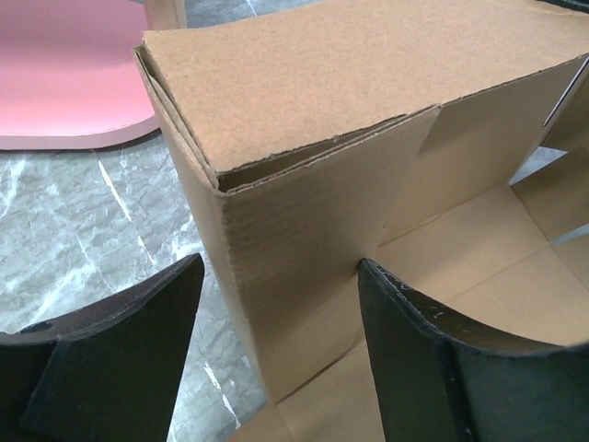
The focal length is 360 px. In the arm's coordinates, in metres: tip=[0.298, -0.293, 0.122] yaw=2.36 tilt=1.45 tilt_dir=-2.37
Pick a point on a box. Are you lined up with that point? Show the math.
Box: pixel (332, 124)
Going straight down, the gripper lands at: (278, 266)
Gap right in the image ≈ 0.002 m
Gap up in the image ≈ -0.002 m
Image right, in the arm's axes = (cos(yaw), sin(yaw)) = (cos(2.36), sin(2.36)) = (-0.710, 0.704)
Image up, in the arm's axes = (-sin(yaw), cos(yaw)) = (-0.704, -0.710)
Move = gap right * image right + gap up * image up = 0.002 * (-0.710, 0.704) + (-0.002) * (-0.704, -0.710) = (0.000, 0.003) m
Goal = tip + move = (0.298, -0.293) + (0.000, 0.003) = (0.298, -0.290) m
Distance to move = sqrt(0.000^2 + 0.003^2) = 0.003 m
Lined up (within 0.02 m)? 0.003 < 0.02, so yes
